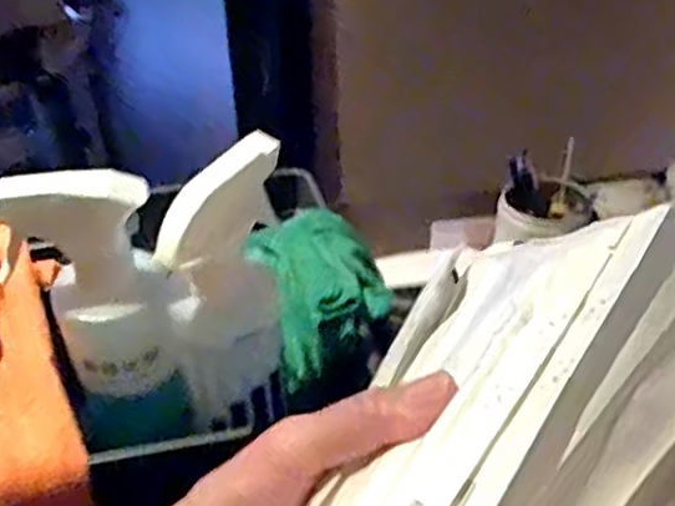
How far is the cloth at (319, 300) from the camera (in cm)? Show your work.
Edges: (255, 228), (321, 378)
Physical span ~ 11.1 cm
Apparent span = sqrt((321 - 255)**2 + (378 - 228)**2) = 164 px
Focal length ~ 770 px
Distance from the camera = focal length * physical span / apparent span = 770 * 11.1 / 164 = 52.1 cm
